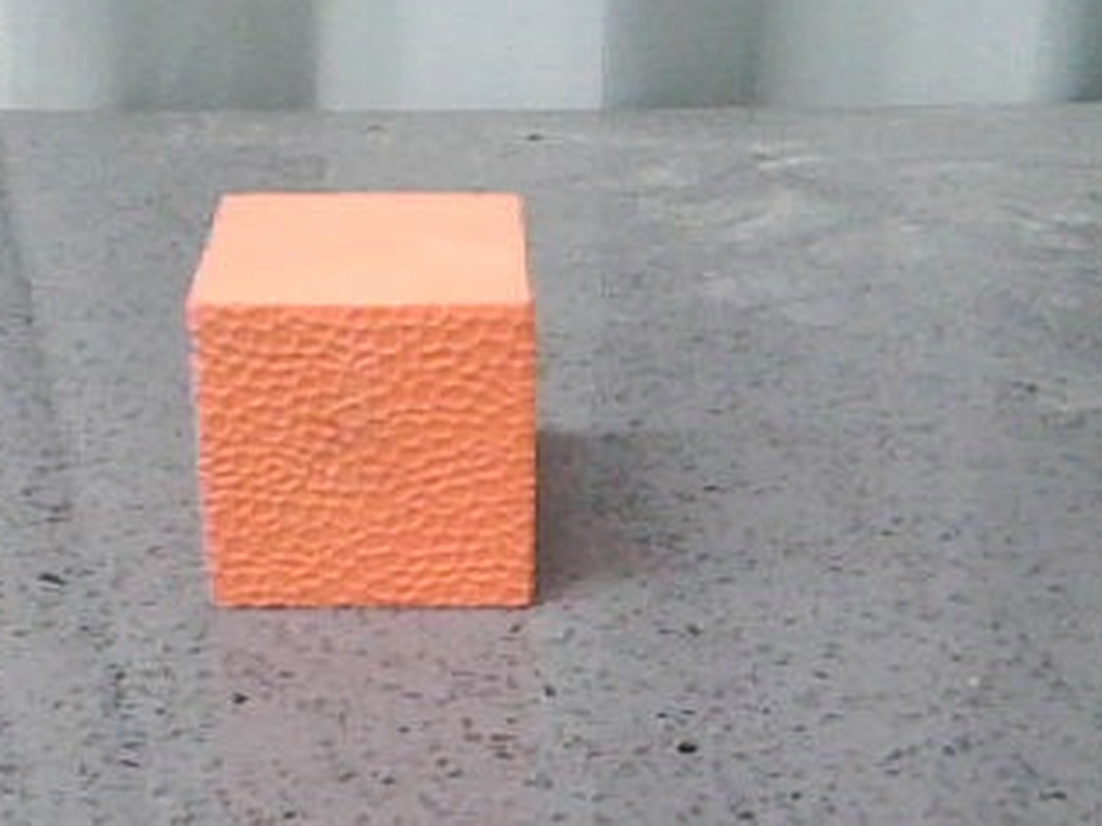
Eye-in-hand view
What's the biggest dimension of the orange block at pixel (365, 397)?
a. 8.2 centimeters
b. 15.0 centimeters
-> a.
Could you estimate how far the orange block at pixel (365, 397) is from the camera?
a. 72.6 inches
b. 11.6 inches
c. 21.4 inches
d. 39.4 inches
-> b.
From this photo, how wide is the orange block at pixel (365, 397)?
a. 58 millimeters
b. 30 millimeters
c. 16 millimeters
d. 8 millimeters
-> a.
